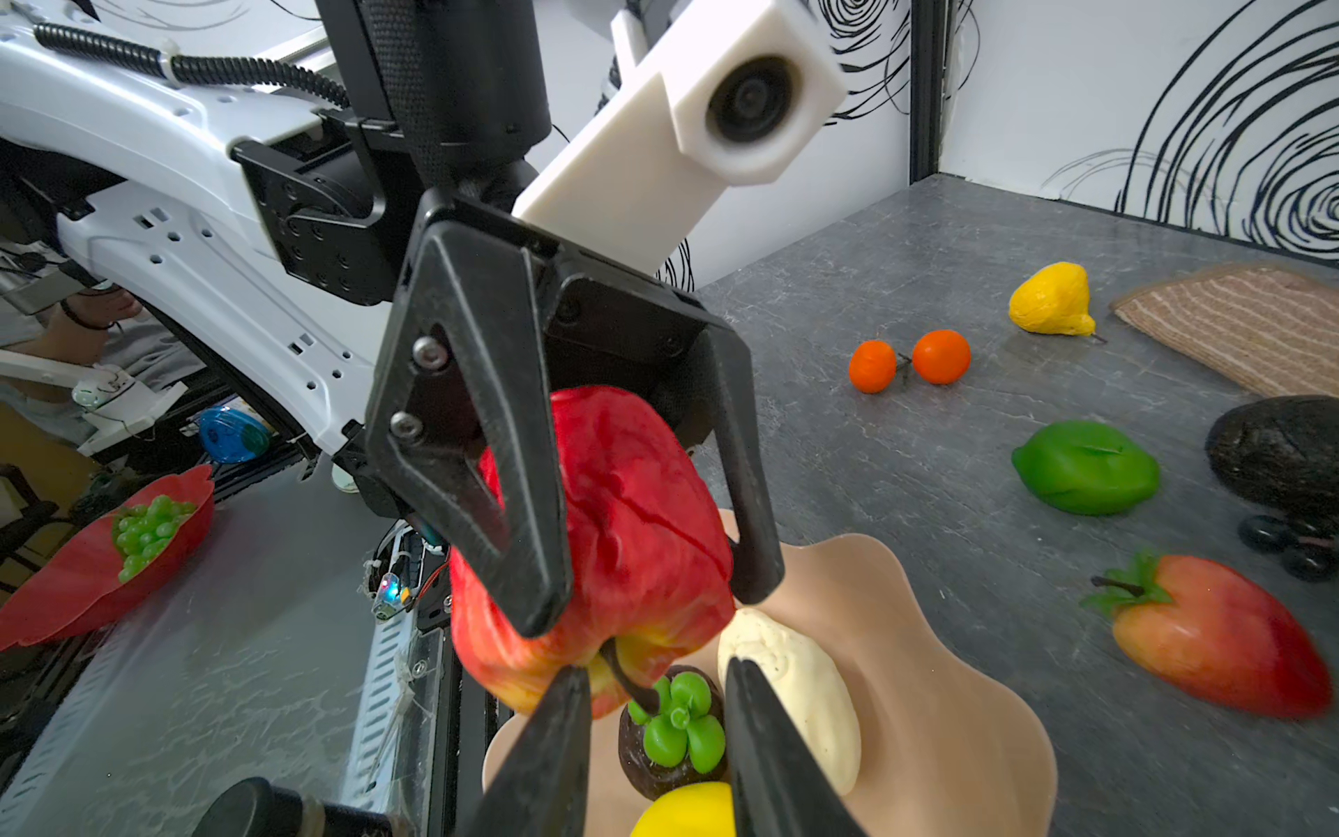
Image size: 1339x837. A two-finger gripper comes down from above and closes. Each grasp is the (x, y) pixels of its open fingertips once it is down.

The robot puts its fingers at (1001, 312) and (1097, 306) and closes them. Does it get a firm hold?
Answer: Yes

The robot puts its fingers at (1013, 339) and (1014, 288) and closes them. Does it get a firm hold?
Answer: No

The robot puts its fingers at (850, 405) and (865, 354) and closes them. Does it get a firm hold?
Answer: Yes

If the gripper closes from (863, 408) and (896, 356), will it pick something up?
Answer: Yes

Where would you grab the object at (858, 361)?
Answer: [[835, 367], [913, 395]]

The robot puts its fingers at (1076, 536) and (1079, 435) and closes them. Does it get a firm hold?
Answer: Yes

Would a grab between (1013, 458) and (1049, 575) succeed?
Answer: No

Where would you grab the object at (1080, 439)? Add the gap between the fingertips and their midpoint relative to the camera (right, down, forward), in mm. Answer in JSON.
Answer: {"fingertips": [[994, 477], [1178, 495]], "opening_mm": 88, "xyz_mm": [270, 42, 296]}

